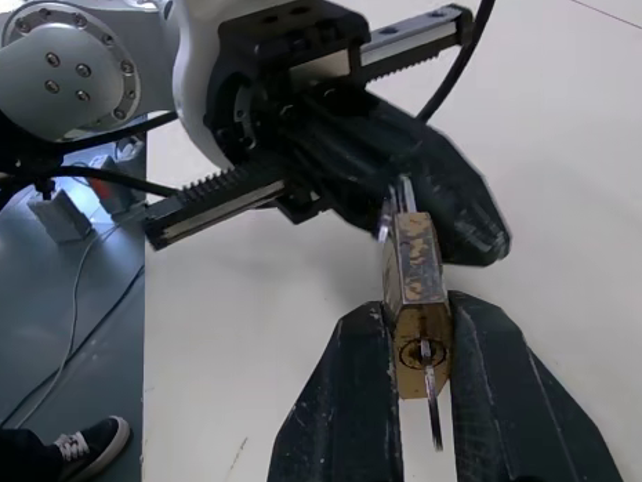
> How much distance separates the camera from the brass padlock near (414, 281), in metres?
0.090
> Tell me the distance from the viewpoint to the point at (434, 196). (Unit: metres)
0.120
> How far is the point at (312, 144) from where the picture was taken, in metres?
0.152
